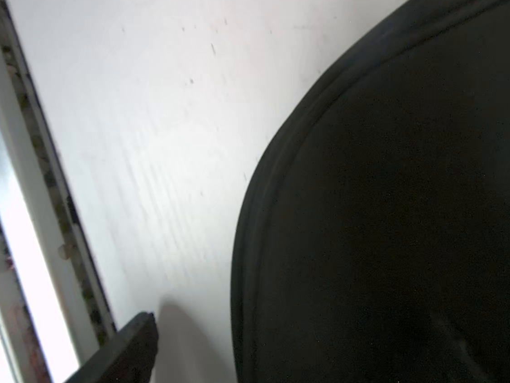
Seen from my wrist camera, is the black fabric bag at (493,191) above or below my line, and how far?
Up by 1.3 inches.
What lateral correction lines the TCP up with the black fabric bag at (493,191)?
Right by 2.5 inches.
How far in the gripper's pointing direction does the black fabric bag at (493,191) lie beyond the fingertips?
0.8 inches.
